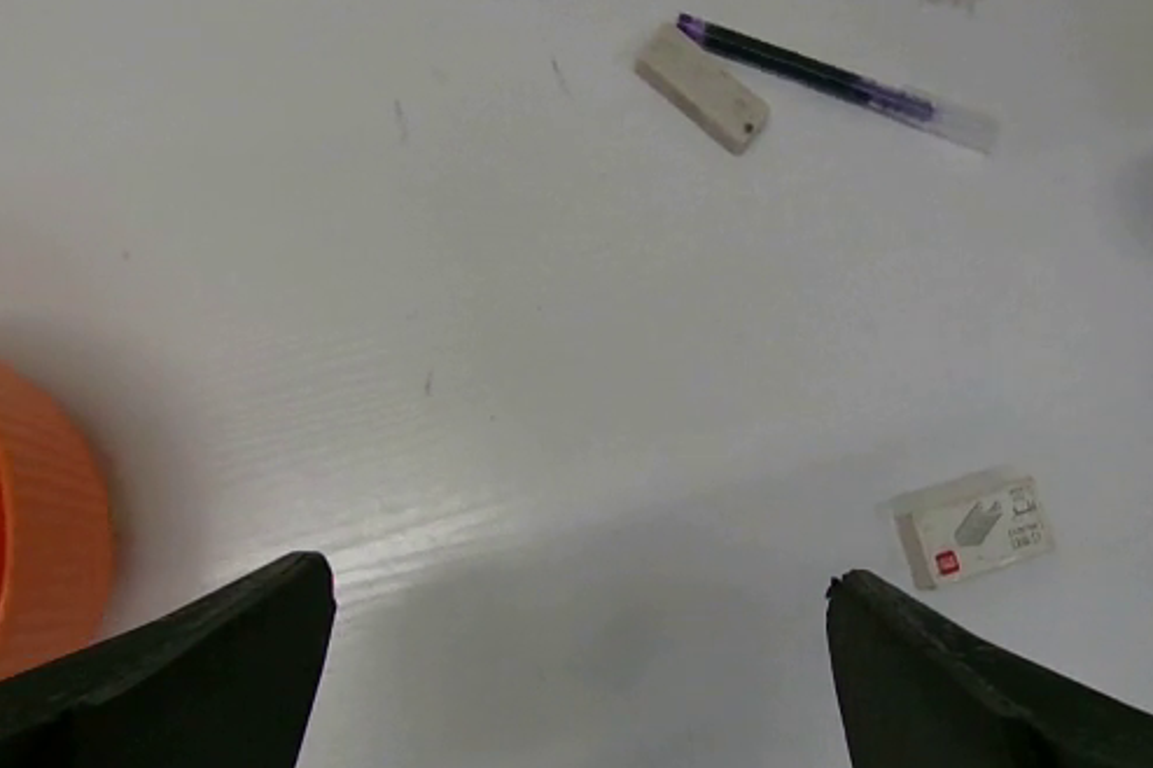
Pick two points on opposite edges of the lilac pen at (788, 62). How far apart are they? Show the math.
Actual span ≈ 14.3 cm
Edge pixels: (677, 22), (995, 138)
Apparent span = √((995 - 677)² + (138 - 22)²) = 338 px
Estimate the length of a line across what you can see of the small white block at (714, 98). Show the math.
Actual span ≈ 5.4 cm
Edge pixels: (649, 44), (757, 134)
Apparent span = √((757 - 649)² + (134 - 44)²) = 141 px
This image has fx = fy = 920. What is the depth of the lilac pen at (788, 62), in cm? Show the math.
Distance = focal length · actual span / apparent span = 920 · 14.3 / 338 = 38.9 cm
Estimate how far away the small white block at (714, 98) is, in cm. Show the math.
Distance = focal length · actual span / apparent span = 920 · 5.4 / 141 = 35.2 cm
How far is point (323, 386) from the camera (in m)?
0.327
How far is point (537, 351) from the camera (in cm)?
34.2
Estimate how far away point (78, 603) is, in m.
0.257
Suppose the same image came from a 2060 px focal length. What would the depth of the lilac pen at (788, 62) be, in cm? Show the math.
Distance = focal length · actual span / apparent span = 2060 · 14.3 / 338 = 87.2 cm
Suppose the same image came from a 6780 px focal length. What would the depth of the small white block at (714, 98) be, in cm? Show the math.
Distance = focal length · actual span / apparent span = 6780 · 5.4 / 141 = 259.7 cm
